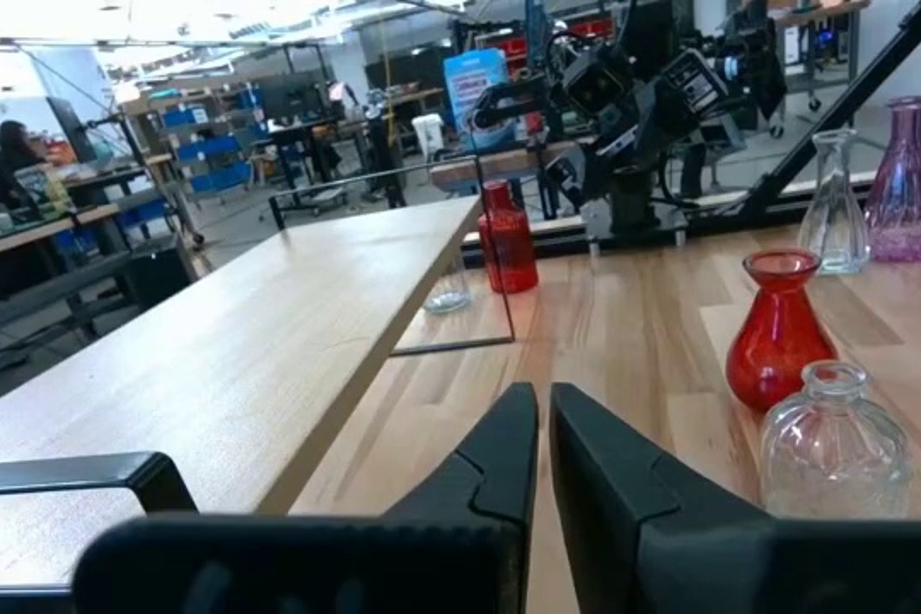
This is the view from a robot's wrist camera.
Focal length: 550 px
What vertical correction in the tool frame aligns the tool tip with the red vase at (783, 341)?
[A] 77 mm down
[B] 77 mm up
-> A
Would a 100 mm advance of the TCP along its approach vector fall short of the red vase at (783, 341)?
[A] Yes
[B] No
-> A
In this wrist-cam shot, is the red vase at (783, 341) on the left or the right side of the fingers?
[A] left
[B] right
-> B
